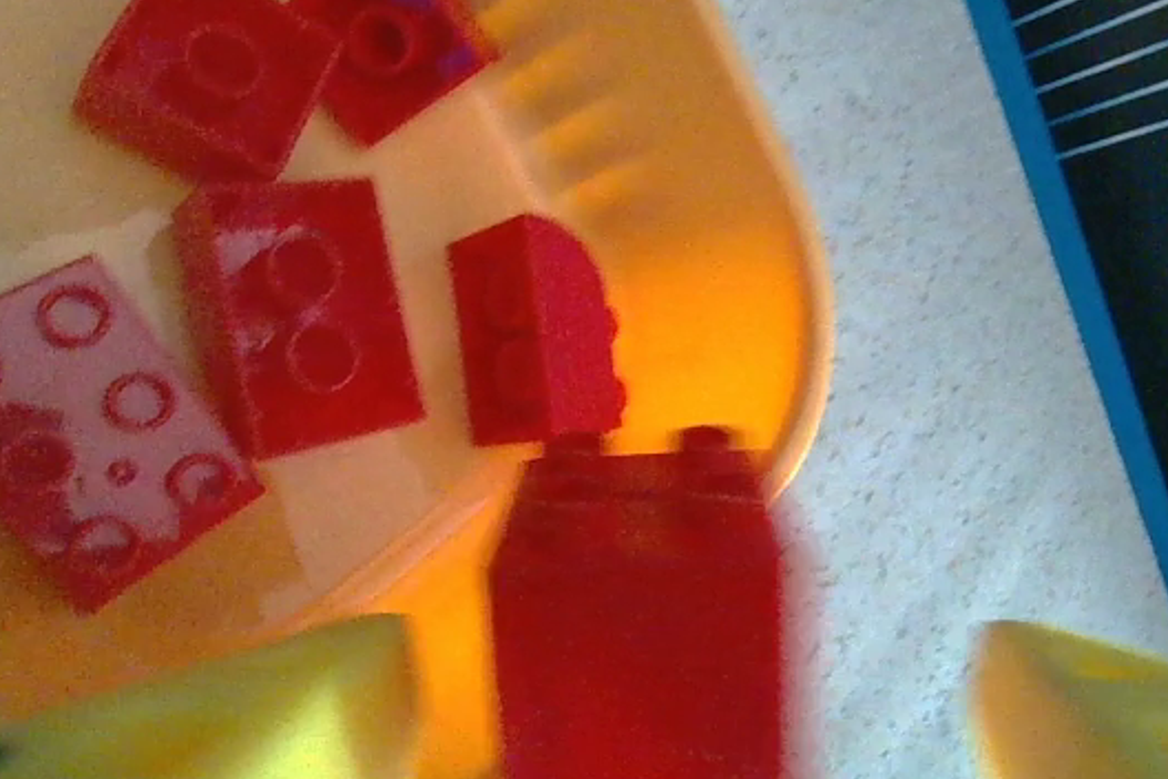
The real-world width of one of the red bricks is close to 3 centimetres.
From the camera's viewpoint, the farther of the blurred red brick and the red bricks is the red bricks.
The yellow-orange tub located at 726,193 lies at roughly 19 centimetres from the camera.
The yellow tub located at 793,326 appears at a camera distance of 19 centimetres.
